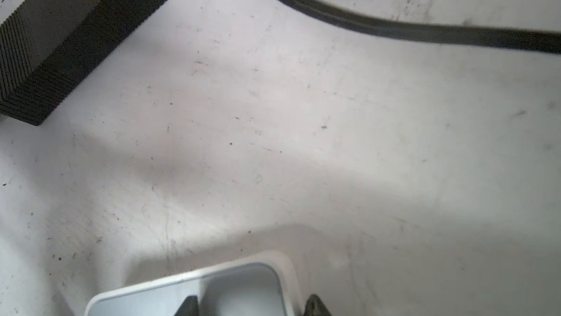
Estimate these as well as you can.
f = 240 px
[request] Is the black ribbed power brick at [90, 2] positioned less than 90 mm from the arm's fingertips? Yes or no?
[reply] No.
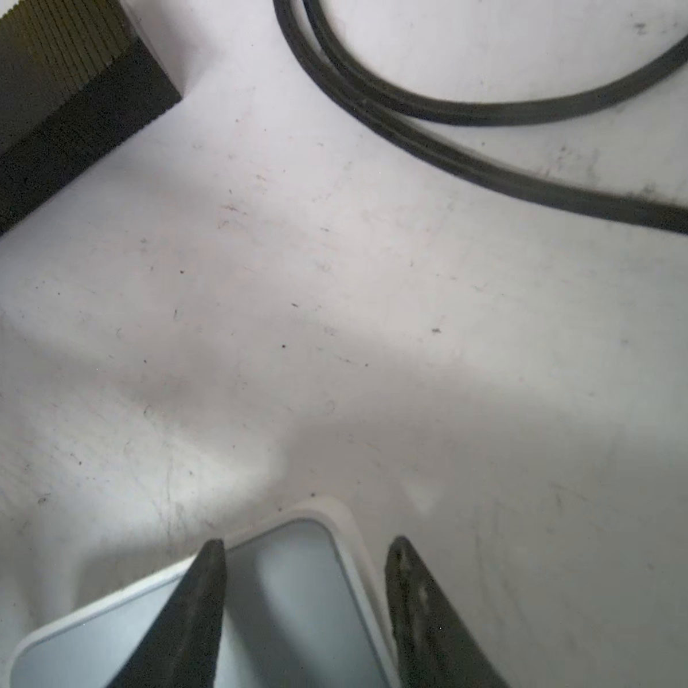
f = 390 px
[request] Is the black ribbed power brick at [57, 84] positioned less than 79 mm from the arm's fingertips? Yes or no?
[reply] No.
